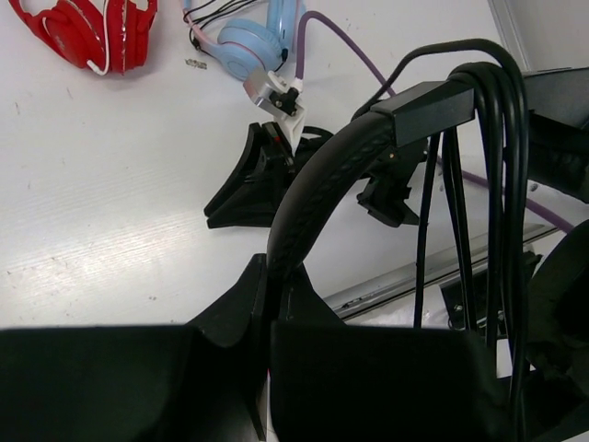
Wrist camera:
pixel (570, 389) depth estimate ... 13.9 centimeters
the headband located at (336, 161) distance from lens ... 10.0 centimeters
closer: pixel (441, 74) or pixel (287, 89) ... pixel (287, 89)
